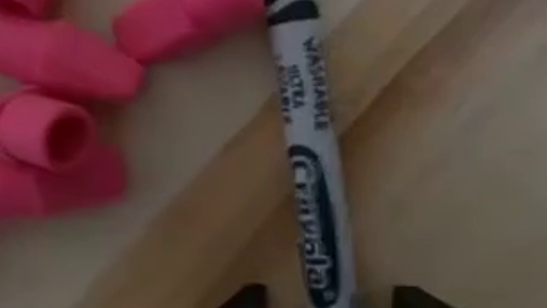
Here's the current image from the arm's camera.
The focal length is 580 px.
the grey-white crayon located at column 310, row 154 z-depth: 10 cm.
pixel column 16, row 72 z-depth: 9 cm.
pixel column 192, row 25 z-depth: 9 cm.
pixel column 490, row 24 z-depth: 10 cm.
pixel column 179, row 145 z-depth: 10 cm.
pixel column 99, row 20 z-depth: 10 cm.
